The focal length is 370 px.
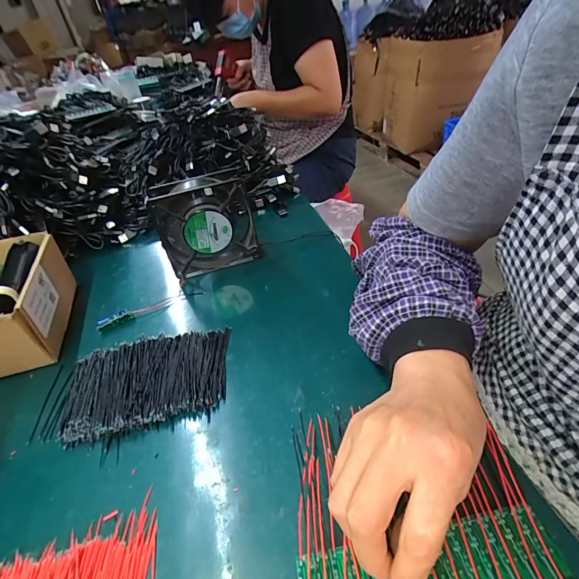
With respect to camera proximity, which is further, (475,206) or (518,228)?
(475,206)

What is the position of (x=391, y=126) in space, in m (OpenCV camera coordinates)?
(0.571, -0.907, 2.055)

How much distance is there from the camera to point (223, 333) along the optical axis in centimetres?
41.5

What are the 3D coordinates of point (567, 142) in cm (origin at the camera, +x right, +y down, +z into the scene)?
(16.1, -8.5, 21.3)

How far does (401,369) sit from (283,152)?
97.6 centimetres

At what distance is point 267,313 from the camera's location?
44.5 centimetres

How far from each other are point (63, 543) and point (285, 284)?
12.92 inches

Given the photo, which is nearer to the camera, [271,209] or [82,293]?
[82,293]

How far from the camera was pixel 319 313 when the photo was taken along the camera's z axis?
0.420 m

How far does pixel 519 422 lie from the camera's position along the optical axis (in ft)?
1.044

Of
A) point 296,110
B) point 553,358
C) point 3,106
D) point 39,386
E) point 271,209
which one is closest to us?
point 553,358

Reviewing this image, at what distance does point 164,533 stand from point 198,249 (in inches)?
12.51

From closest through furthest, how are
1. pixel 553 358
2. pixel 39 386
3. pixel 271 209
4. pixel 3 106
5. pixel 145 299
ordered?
pixel 553 358 < pixel 39 386 < pixel 145 299 < pixel 271 209 < pixel 3 106

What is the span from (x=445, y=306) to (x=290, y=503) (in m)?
0.191

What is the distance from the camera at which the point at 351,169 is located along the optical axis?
1184 mm

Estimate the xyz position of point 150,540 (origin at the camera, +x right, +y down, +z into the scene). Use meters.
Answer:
(-0.099, 0.179, 0.262)

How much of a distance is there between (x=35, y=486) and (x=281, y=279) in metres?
0.326

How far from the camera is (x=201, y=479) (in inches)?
11.50

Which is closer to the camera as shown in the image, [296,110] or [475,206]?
[475,206]

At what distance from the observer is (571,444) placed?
28.9 centimetres

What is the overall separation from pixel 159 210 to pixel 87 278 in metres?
0.186

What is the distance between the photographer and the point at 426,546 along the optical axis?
0.182m

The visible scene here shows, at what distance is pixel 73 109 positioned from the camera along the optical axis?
1009 millimetres
